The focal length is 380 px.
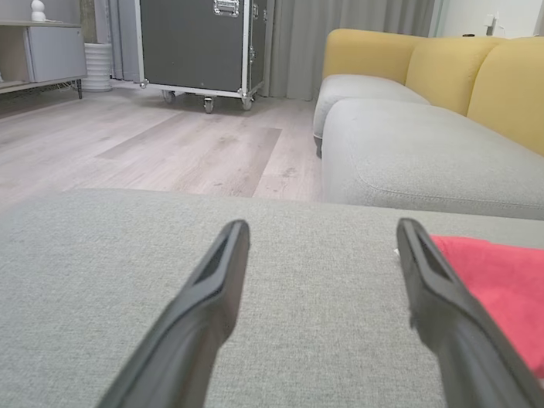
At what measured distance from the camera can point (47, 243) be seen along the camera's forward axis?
0.361 metres

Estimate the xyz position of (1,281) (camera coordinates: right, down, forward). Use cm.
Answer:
(-20.4, 5.9, 30.9)

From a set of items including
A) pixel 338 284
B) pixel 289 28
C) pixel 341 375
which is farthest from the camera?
pixel 289 28

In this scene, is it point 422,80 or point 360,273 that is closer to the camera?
point 360,273

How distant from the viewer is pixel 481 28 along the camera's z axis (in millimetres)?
2129

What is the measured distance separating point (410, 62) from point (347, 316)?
2.635 meters

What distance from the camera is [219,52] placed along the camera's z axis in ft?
8.178

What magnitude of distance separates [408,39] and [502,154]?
2.085m

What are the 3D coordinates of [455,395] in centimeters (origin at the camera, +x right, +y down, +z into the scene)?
(3.4, 3.6, 6.7)

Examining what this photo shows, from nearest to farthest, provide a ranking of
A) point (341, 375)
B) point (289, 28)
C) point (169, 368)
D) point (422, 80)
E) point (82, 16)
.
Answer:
point (169, 368) → point (341, 375) → point (422, 80) → point (82, 16) → point (289, 28)

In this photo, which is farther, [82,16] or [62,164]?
[82,16]

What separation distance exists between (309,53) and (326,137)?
92.09 inches

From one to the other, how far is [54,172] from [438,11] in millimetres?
3098

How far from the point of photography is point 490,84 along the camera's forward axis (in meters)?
1.349

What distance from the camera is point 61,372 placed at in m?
0.228

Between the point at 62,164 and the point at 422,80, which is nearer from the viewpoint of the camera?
the point at 62,164

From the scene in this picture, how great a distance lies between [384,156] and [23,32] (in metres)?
2.322

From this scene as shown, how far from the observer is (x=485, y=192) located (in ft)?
2.084

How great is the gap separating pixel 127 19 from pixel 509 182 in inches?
144.32

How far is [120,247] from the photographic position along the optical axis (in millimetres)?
352

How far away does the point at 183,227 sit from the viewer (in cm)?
39.0

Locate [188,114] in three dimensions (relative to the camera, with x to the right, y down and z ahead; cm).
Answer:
(-54.1, -58.7, 255.9)

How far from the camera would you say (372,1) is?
3.210m
